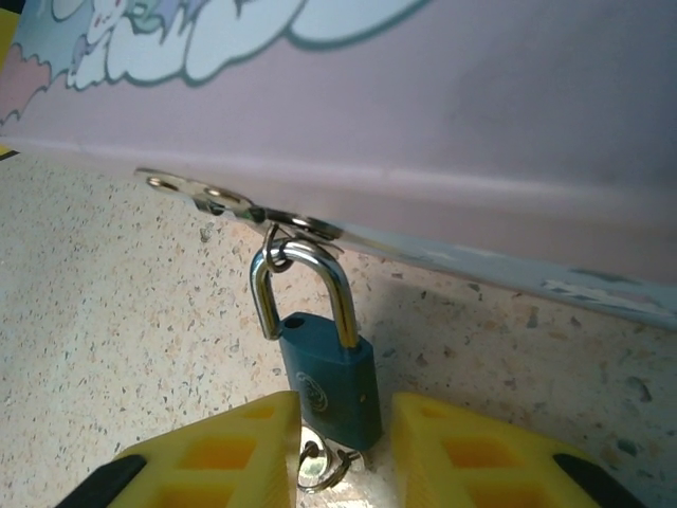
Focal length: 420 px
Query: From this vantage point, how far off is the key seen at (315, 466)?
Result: Around 10.4 centimeters
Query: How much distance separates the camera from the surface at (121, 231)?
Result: Around 20.8 centimeters
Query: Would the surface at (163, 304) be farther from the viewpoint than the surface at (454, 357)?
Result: Yes
